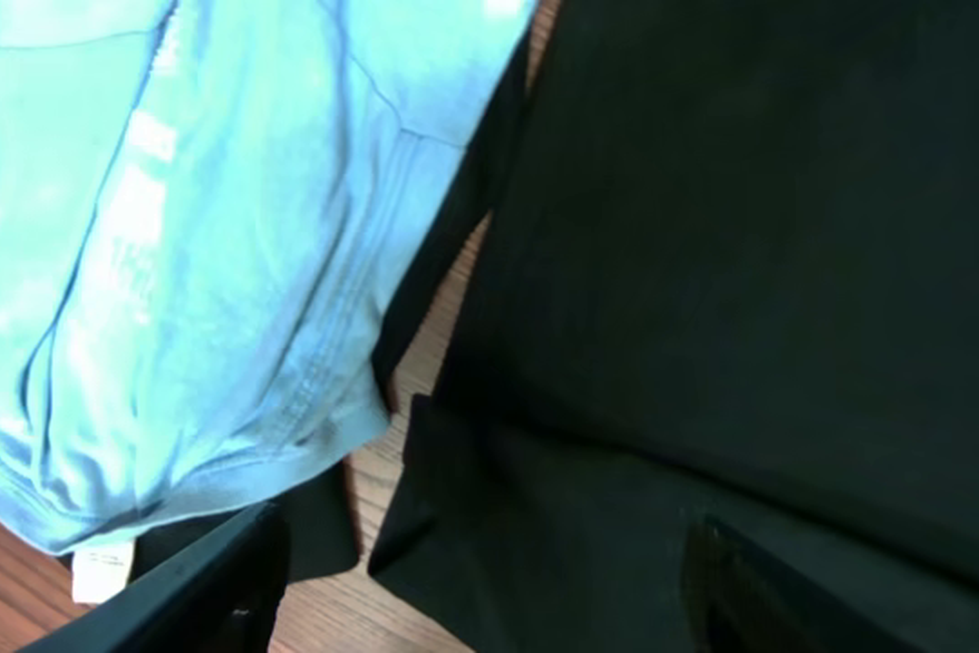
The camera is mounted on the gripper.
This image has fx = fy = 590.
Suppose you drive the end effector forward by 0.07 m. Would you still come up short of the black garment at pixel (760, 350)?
yes
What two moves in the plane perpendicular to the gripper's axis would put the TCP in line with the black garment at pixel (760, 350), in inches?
right: 4.2 in, down: 1.5 in
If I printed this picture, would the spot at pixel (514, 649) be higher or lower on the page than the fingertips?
lower
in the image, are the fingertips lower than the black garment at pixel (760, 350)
yes
